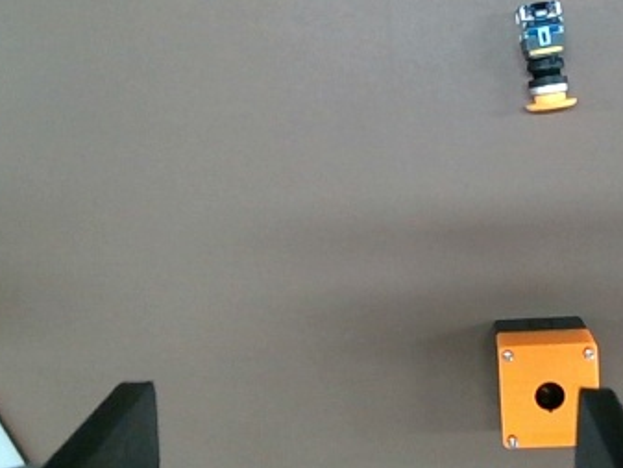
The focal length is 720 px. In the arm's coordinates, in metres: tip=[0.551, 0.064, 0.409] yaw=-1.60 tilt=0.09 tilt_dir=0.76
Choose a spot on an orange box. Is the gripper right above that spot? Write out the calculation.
Orange box: at (549, 359)
Spot straight below the gripper: (436, 192)
Offset right in the image ~ 0.083 m
Offset up in the image ~ -0.116 m
Image right, in the arm's axes = (cos(yaw), sin(yaw)) = (cos(-1.60), sin(-1.60)) = (-0.029, -1.000)
Image up, in the arm's axes = (-sin(yaw), cos(yaw)) = (1.000, -0.029)
Move = offset right * image right + offset up * image up = 0.083 * (-0.029, -1.000) + (-0.116) * (1.000, -0.029) = (-0.118, -0.080) m
New position = tip + move = (0.551, 0.064) + (-0.118, -0.080) = (0.433, -0.016) m
Distance to move = sqrt((-0.118)**2 + (-0.080)**2) = 0.143 m
Lined up (within 0.02 m)? 0.143 >= 0.02, so no
